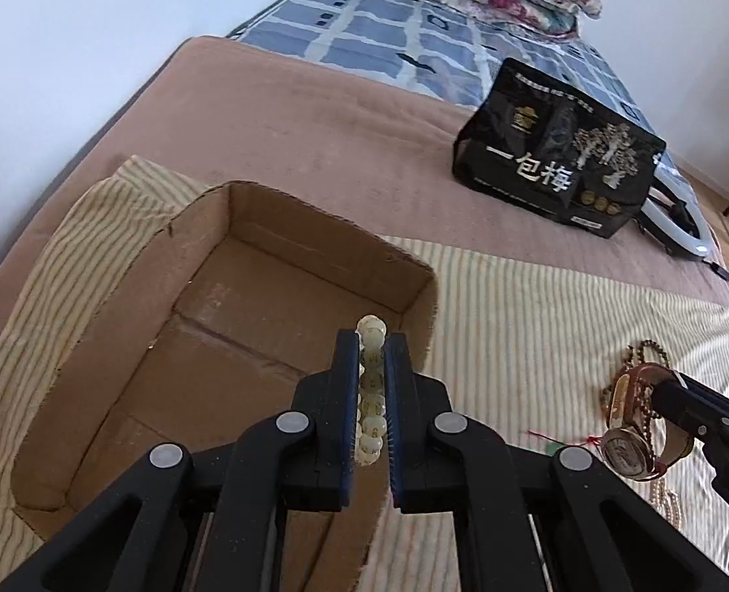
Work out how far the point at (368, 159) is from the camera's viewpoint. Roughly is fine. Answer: 415 mm
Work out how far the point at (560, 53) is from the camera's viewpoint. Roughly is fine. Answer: 942 mm
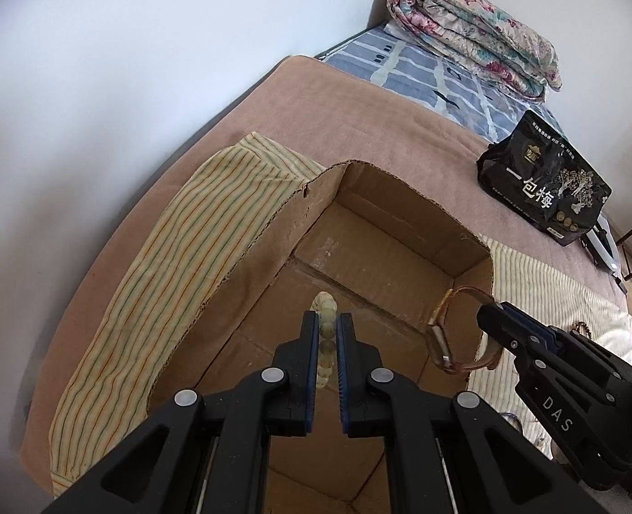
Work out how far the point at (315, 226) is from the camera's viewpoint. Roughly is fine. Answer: 260 mm
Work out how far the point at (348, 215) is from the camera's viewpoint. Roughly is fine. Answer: 274 mm
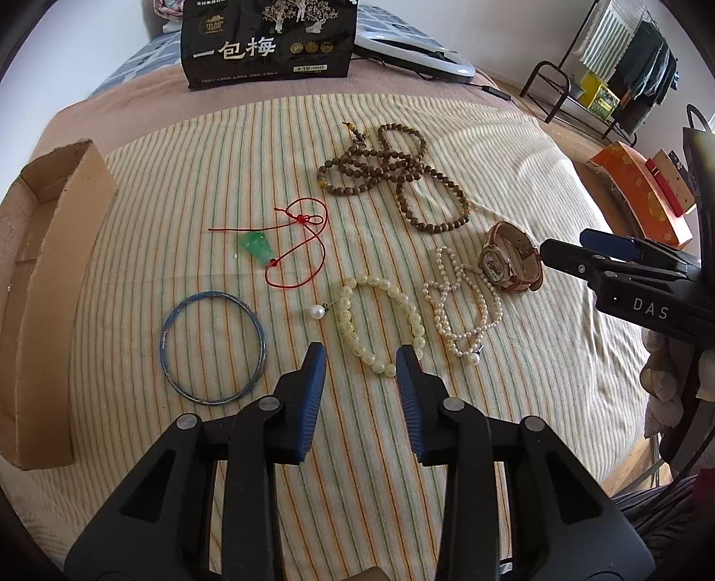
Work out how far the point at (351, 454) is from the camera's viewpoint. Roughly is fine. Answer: 134 mm
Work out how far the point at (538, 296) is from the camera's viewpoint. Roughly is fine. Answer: 203 mm
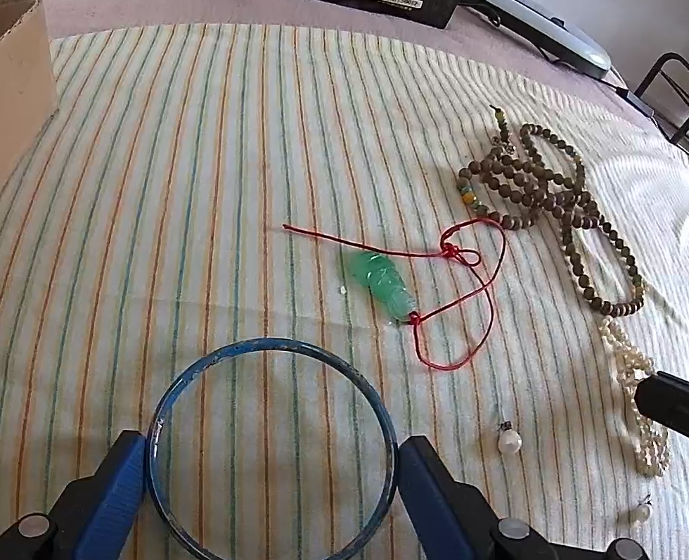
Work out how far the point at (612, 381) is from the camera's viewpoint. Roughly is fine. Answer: 175 mm
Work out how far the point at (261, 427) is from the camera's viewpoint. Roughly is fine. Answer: 121 mm
